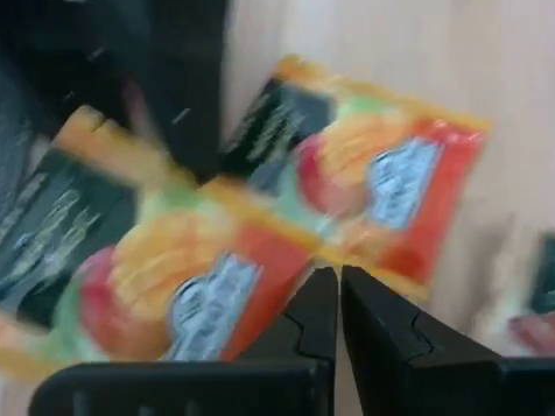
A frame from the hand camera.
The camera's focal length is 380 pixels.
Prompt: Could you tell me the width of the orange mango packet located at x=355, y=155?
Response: 7.3 cm

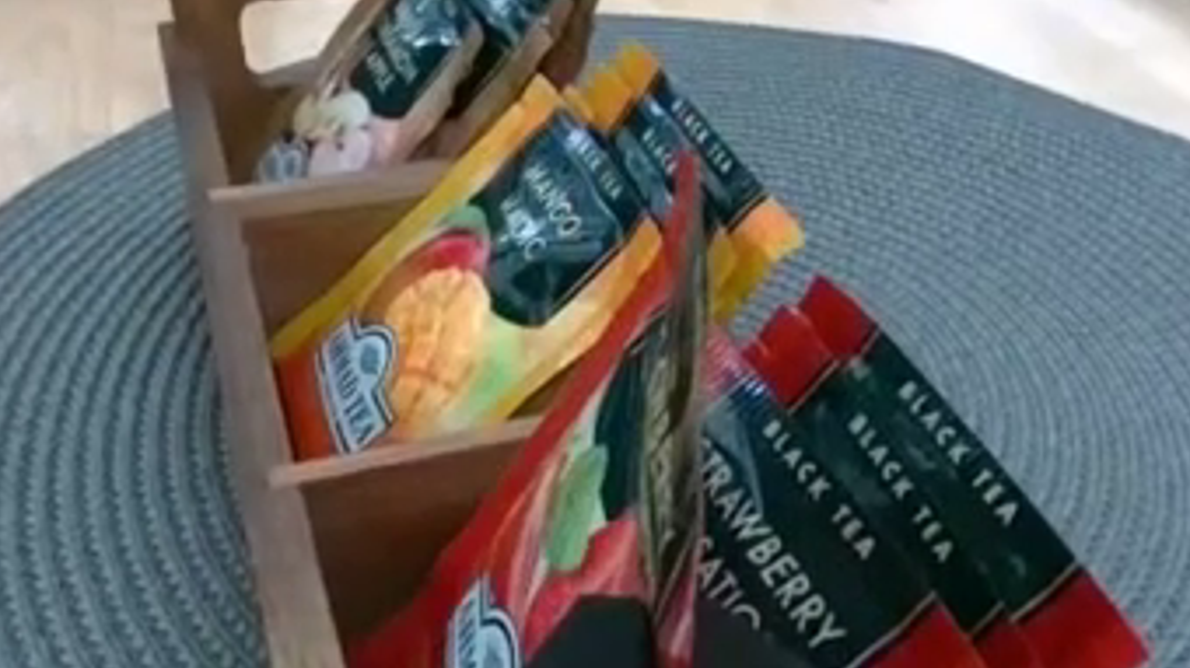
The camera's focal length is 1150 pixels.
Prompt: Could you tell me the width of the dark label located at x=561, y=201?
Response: 2.8 cm

